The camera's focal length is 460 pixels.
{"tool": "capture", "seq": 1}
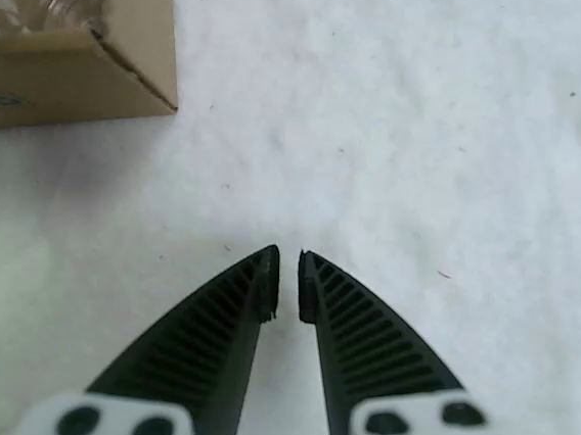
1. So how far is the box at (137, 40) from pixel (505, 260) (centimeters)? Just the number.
13.3
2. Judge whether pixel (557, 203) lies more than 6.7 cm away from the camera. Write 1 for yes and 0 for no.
1
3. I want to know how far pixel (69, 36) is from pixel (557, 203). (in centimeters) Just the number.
15.3
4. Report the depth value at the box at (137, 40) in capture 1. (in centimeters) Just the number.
12.4
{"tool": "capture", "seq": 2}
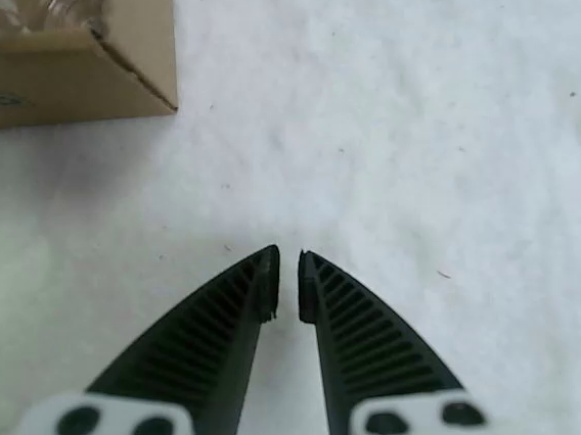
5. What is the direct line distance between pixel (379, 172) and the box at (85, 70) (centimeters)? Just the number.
9.6
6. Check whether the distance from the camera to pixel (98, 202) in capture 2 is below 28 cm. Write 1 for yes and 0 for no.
1
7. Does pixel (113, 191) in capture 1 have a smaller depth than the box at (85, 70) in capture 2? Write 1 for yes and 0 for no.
0
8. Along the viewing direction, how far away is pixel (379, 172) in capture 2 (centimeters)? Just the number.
16.2
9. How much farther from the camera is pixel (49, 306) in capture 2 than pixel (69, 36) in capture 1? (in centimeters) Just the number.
6.4
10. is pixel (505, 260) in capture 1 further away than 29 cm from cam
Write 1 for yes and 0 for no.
0
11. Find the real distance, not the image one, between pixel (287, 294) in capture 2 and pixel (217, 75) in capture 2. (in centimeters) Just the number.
8.3
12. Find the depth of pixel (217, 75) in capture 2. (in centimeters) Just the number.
16.8
